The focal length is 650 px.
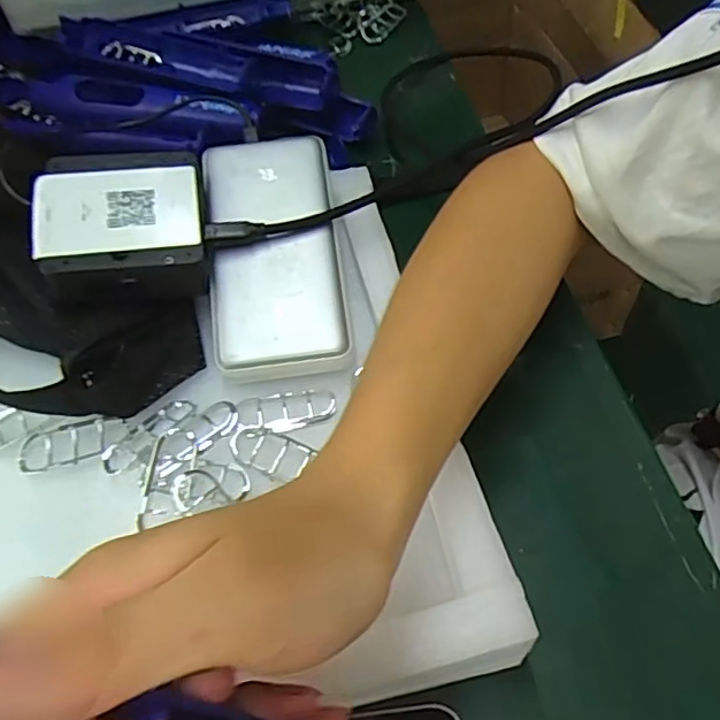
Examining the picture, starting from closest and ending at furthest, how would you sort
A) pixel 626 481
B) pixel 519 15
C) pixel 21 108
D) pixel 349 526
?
1. pixel 349 526
2. pixel 626 481
3. pixel 21 108
4. pixel 519 15

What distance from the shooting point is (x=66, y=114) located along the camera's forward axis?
478 mm

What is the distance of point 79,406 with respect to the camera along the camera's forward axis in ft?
1.02

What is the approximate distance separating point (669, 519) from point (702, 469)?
208 millimetres

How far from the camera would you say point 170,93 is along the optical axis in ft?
1.53

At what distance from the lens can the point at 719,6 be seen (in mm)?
291

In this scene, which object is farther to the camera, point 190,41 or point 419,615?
point 190,41

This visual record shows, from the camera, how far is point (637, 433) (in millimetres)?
343

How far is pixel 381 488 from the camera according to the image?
214 mm

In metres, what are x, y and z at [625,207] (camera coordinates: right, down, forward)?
(0.126, -0.073, 0.310)

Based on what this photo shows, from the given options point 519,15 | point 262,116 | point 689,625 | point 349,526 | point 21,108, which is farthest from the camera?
point 519,15

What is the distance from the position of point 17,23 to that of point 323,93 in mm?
303

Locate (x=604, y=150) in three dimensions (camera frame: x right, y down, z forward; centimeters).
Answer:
(11.5, -9.9, 30.7)

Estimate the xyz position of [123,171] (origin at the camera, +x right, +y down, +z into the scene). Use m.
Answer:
(-0.124, -0.099, 0.344)

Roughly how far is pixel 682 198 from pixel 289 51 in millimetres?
342

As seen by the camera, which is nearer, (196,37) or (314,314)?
(314,314)

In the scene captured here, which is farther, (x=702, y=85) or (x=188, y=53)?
(x=188, y=53)

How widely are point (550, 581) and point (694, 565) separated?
0.218ft

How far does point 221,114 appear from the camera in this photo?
1.517ft

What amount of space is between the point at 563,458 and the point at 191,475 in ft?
0.61

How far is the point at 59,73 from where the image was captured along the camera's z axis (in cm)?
49.5

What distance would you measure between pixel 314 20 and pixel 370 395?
1.498 ft

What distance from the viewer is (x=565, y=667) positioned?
0.29 metres
